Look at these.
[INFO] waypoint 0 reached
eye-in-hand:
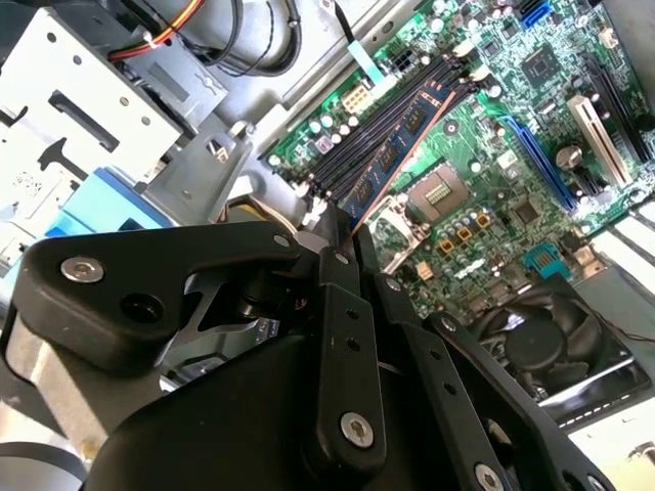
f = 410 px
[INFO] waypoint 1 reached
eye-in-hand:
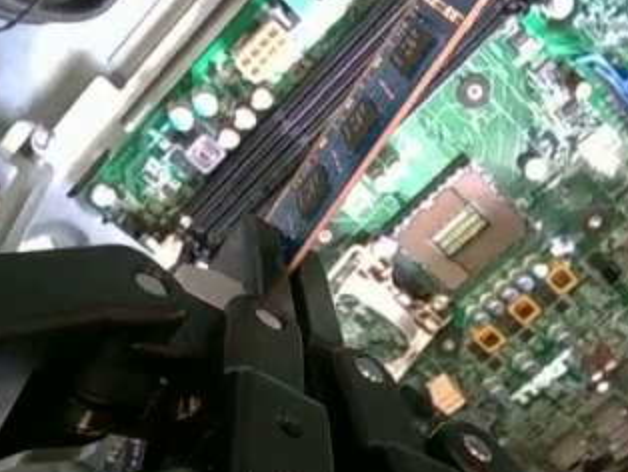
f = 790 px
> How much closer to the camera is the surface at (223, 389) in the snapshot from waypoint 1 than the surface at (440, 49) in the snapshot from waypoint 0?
18.2cm
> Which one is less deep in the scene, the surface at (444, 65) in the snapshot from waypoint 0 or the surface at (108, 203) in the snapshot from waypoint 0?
the surface at (108, 203) in the snapshot from waypoint 0
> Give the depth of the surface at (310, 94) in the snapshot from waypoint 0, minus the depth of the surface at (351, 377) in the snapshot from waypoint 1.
18.3cm
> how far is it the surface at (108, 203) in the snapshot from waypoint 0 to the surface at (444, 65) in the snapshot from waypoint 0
around 23.3cm
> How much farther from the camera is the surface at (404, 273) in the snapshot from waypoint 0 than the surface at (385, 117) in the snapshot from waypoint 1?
21.8cm
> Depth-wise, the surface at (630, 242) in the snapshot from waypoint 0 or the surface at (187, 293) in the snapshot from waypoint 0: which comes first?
the surface at (187, 293) in the snapshot from waypoint 0
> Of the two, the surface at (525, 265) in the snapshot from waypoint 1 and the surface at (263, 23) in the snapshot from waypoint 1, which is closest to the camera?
the surface at (263, 23) in the snapshot from waypoint 1
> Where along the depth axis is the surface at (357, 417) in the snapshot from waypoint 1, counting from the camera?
around 11.1cm
